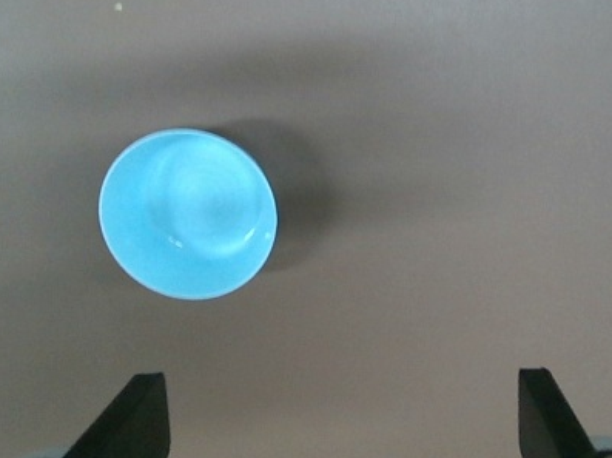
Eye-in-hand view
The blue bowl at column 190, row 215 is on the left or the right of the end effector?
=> left
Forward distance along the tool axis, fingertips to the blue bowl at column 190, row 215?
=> 28.5 cm
